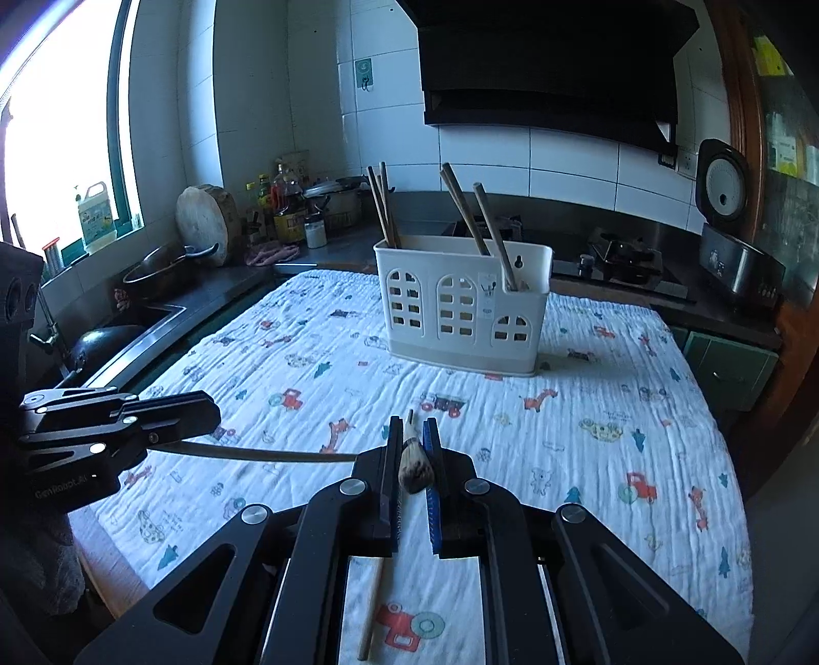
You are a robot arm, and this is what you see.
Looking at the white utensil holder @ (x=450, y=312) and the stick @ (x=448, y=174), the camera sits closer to the stick.
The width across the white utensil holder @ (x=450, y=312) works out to 18.5 centimeters.
